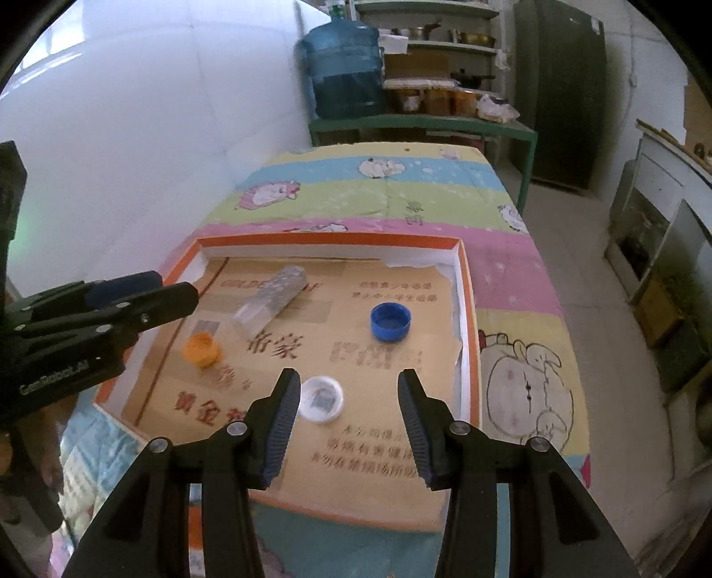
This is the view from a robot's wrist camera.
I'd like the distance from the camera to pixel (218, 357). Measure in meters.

approx. 0.210 m

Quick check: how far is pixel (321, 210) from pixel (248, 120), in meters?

approx. 0.384 m

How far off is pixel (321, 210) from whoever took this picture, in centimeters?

approx. 35.8 cm

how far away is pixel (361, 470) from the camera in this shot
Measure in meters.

approx. 0.147 m

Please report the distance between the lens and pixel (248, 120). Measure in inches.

approx. 19.6 in

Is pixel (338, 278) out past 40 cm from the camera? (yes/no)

no

